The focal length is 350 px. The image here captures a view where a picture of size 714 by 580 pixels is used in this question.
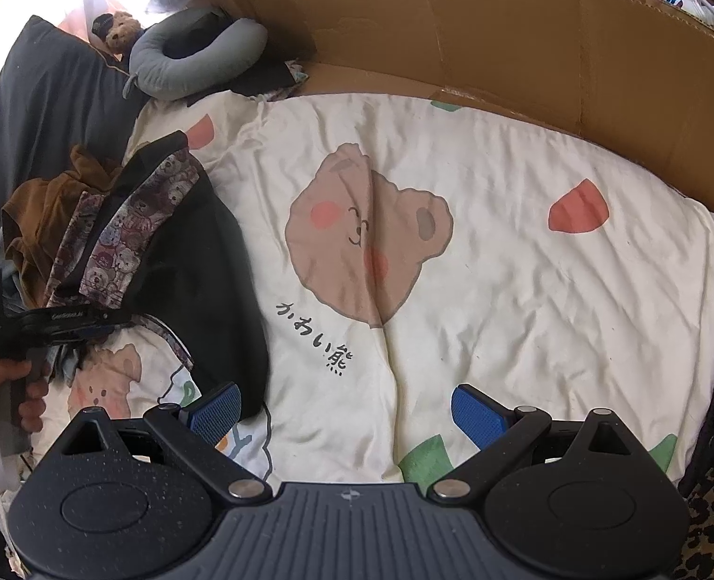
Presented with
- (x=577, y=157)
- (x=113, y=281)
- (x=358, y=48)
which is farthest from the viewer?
(x=358, y=48)

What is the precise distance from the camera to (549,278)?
0.276 m

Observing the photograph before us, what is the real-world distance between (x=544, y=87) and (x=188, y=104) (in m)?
0.569

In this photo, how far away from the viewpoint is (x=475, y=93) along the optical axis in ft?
1.347

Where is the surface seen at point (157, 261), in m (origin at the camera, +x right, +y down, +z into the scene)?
(-0.252, -0.038, 0.391)

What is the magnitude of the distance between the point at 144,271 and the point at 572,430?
0.451m

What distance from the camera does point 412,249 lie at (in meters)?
0.333

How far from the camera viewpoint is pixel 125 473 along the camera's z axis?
51mm

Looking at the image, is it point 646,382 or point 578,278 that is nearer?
point 646,382

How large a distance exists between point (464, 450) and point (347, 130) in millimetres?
392

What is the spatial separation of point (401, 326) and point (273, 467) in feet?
0.570

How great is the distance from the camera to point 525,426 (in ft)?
0.259

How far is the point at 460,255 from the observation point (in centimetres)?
31.4

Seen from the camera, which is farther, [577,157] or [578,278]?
[577,157]

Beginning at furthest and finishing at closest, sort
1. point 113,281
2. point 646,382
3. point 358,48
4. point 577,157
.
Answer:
point 358,48 > point 113,281 > point 577,157 > point 646,382

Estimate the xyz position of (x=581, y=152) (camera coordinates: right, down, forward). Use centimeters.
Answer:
(24.7, -15.4, 30.7)

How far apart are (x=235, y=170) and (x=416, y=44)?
1.056ft

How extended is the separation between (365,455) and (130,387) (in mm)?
328

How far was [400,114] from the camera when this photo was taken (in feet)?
1.356

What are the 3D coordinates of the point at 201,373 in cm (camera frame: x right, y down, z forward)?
(-16.5, 8.7, 33.9)

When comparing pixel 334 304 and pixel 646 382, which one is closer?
pixel 646 382

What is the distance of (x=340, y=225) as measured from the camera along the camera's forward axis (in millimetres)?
367

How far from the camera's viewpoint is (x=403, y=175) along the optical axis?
1.224ft
